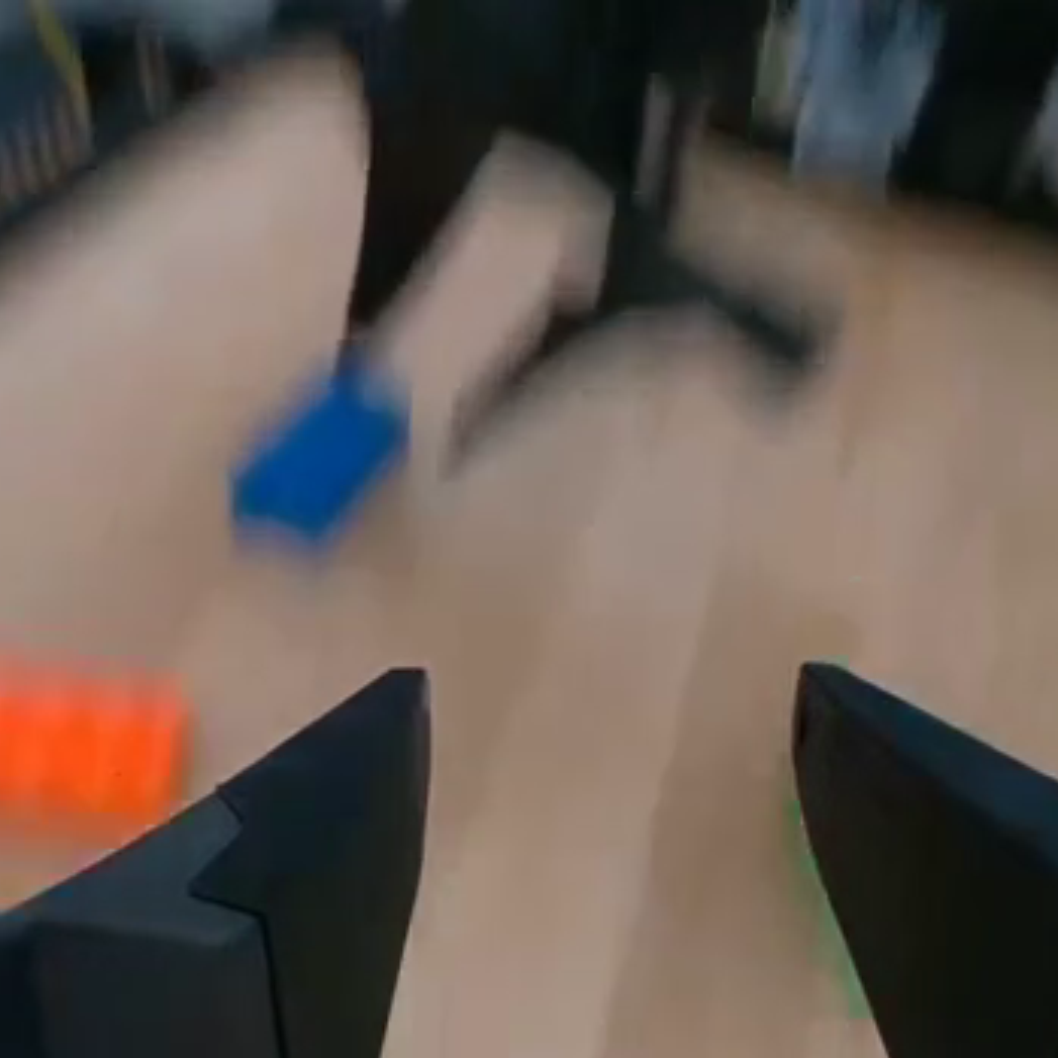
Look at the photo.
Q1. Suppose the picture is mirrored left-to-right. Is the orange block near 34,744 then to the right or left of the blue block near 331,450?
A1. right

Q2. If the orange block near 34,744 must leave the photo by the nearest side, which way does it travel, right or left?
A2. left

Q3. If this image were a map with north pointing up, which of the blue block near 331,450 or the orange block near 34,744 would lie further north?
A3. the blue block

